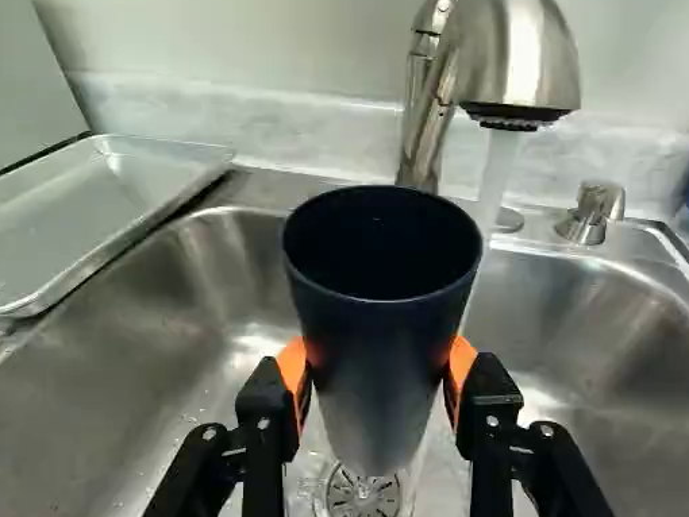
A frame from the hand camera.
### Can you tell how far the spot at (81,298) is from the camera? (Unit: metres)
about 0.294 metres

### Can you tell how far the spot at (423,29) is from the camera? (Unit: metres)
about 0.289 metres

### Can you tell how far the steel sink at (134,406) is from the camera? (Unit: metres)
about 0.348 metres

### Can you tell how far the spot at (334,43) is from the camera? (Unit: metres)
about 0.415 metres

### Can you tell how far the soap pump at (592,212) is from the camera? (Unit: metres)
about 0.330 metres

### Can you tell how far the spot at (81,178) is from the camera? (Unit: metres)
about 0.476 metres

